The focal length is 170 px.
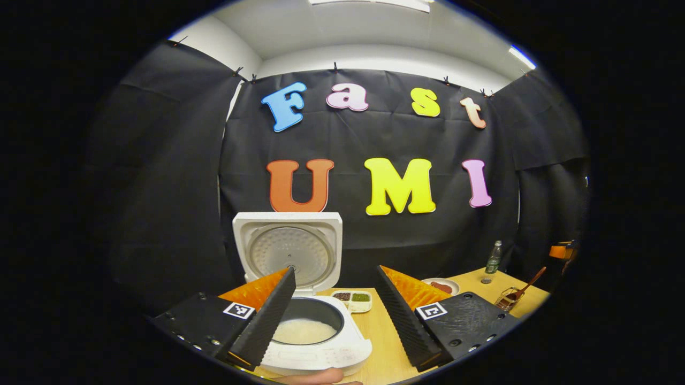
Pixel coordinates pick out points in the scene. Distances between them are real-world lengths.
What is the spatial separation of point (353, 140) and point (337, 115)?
18.5 cm

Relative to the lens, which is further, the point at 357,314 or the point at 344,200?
the point at 344,200

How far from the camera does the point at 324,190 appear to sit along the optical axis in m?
0.793

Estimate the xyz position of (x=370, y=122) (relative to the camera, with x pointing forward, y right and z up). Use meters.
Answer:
(0.813, 0.149, 0.438)

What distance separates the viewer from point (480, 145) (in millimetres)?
760

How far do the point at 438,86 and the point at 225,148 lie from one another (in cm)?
142.4

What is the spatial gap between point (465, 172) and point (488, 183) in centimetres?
19.8

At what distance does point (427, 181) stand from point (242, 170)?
945 mm

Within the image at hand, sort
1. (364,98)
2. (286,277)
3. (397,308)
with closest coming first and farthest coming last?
(397,308), (286,277), (364,98)

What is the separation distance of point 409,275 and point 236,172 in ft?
3.502

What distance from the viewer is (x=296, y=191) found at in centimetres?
78.6

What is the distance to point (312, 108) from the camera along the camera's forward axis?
80.0 cm

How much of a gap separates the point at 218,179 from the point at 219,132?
287 mm

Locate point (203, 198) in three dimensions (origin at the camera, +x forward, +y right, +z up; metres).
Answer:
(0.594, -0.640, -0.013)

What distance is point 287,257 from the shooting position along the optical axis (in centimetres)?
34.7

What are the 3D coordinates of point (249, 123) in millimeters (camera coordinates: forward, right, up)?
(766, -512, 455)

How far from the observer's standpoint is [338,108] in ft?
2.632

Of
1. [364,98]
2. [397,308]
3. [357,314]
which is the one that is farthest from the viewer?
[364,98]

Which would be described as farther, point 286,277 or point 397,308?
point 286,277

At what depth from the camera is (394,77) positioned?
79.7 centimetres

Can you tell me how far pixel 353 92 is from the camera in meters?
0.801

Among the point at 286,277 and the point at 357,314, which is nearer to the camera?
the point at 286,277

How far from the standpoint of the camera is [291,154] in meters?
0.794
